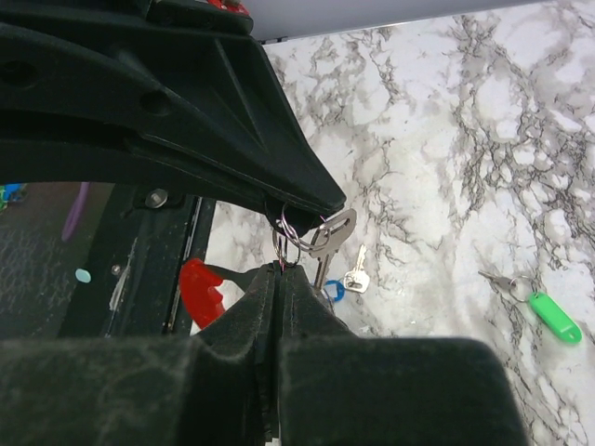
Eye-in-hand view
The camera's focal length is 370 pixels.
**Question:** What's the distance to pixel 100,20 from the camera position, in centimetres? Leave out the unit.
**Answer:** 9.8

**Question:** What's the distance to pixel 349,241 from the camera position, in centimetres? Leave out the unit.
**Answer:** 38.8

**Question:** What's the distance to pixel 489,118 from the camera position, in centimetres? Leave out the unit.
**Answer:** 43.9

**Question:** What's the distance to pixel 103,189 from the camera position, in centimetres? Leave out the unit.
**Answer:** 50.0

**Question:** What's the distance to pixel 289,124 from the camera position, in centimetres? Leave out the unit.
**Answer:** 15.2

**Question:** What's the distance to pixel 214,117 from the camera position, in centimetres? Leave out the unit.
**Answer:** 13.0

